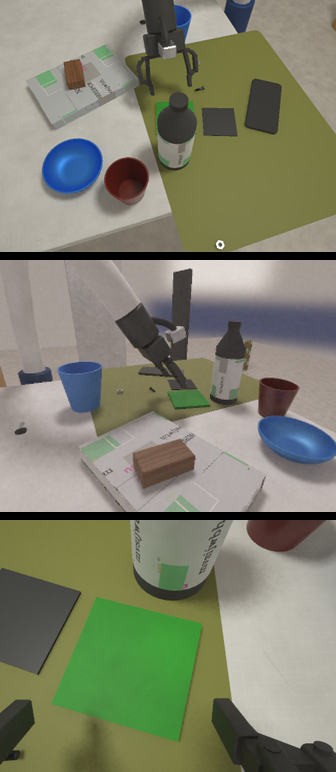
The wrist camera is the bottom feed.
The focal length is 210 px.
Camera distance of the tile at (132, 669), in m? 0.153 meters.
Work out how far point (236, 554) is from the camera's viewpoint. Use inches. 8.3 inches.
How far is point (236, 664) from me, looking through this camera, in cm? 17.1 centimeters.
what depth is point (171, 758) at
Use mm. 141 millimeters.
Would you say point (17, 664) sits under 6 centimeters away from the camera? Nope.
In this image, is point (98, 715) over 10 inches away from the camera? Nope.
